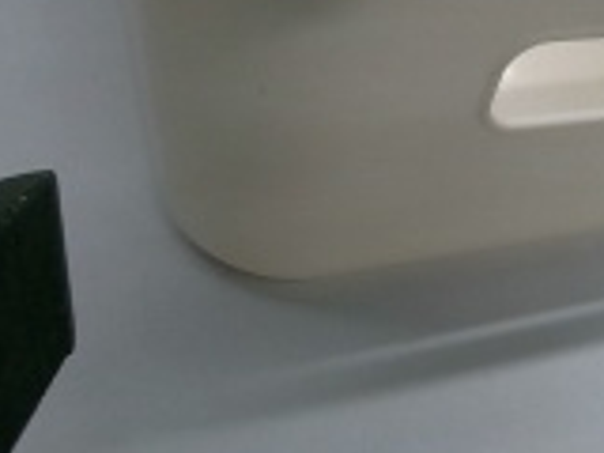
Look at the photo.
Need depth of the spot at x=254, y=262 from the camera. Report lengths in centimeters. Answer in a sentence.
The spot at x=254, y=262 is at a depth of 19.2 centimeters.
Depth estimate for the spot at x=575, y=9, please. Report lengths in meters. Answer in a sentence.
The depth of the spot at x=575, y=9 is 0.137 meters.
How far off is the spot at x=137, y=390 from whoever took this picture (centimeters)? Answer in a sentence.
The spot at x=137, y=390 is at a depth of 17.9 centimeters.
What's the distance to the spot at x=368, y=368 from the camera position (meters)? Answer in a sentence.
Along the camera's viewing axis, the spot at x=368, y=368 is 0.188 meters out.
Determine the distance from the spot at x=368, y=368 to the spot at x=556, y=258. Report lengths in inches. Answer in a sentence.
Measured point to point, the spot at x=368, y=368 and the spot at x=556, y=258 are 2.4 inches apart.
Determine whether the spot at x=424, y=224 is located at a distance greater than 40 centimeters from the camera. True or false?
false
